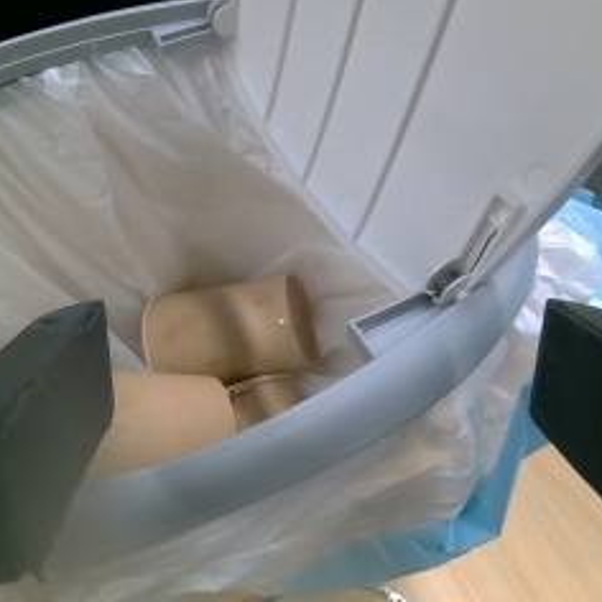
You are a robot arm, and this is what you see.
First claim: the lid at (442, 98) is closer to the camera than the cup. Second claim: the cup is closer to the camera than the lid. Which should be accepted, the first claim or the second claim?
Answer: The first claim
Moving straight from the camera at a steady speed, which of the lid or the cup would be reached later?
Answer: The cup
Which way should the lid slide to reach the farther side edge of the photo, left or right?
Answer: Left
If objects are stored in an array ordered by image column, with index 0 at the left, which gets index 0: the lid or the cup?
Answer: The cup
